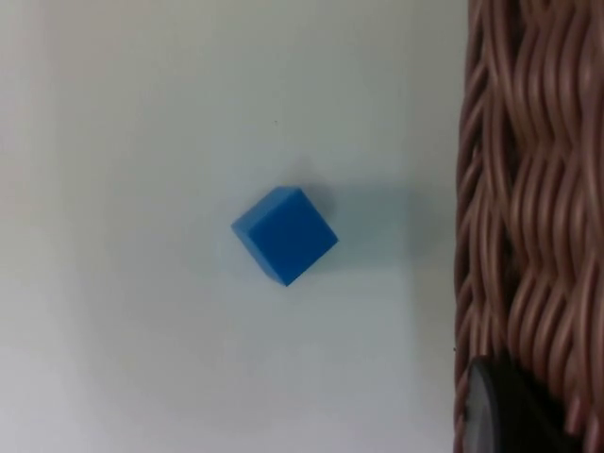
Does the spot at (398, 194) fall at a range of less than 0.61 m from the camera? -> Yep
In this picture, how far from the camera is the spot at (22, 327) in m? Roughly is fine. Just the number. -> 0.23
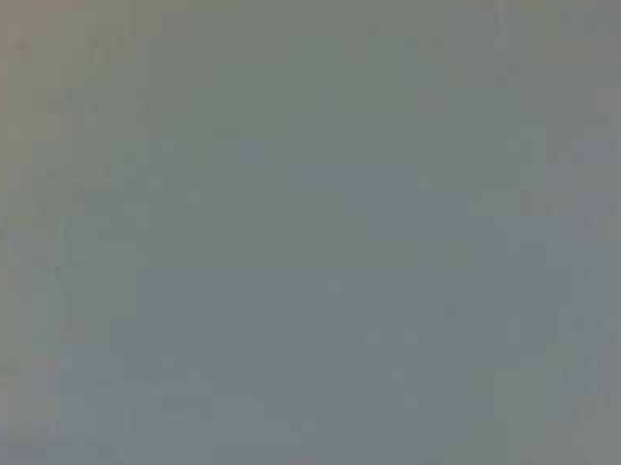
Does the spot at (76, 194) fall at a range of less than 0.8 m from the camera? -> Yep
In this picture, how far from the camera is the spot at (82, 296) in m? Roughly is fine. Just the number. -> 0.50
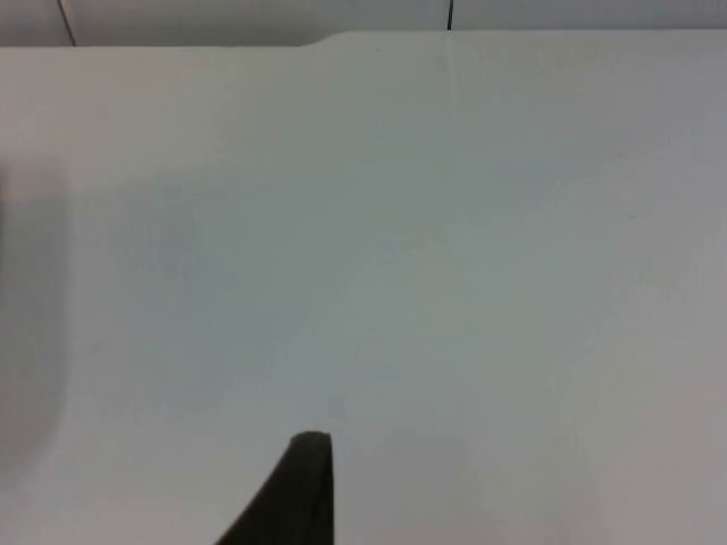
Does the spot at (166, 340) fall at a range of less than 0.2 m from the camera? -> Nope
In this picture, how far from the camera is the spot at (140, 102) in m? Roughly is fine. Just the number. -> 0.64
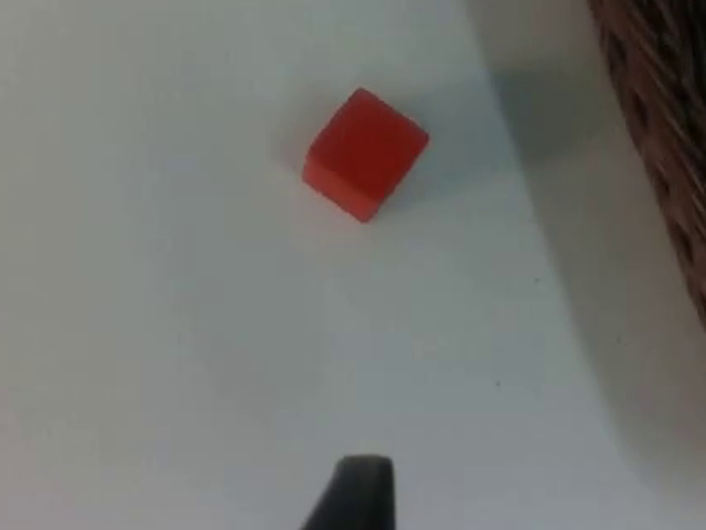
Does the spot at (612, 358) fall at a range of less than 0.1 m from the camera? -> Nope
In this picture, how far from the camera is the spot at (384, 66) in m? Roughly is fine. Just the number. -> 0.36
